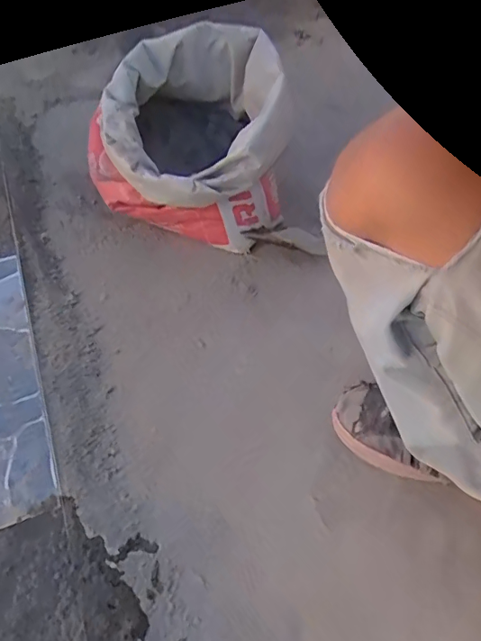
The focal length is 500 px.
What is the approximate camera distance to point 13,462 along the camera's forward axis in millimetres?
559

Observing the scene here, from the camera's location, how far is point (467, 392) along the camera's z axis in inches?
14.56

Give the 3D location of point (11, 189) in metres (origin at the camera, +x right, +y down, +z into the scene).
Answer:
(-0.388, -0.222, 0.850)

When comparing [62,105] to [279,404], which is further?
[62,105]

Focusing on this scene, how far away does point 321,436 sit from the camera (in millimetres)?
612

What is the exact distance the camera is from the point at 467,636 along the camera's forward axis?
0.489m

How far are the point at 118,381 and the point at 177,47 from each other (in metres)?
0.522

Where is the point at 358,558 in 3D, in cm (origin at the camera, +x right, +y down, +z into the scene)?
(12.8, 25.7, 54.2)

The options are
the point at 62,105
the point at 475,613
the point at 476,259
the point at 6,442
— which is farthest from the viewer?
the point at 62,105

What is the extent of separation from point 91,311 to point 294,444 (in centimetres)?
34.4

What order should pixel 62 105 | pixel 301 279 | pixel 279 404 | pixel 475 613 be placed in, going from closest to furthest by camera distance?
1. pixel 475 613
2. pixel 279 404
3. pixel 301 279
4. pixel 62 105

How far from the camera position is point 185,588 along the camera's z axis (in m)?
0.518

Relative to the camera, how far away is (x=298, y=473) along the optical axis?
59.0 cm

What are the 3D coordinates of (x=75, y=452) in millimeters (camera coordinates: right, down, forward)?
(-191, 152, 579)

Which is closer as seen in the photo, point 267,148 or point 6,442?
point 6,442

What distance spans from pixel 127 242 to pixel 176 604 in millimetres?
526

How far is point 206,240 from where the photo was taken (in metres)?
0.808

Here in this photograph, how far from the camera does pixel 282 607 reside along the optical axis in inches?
20.22

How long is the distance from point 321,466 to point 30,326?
415mm

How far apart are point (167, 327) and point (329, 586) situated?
385 mm

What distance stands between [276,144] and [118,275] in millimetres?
308

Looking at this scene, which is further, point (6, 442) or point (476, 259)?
point (6, 442)

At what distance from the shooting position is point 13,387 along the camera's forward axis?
2.014 feet
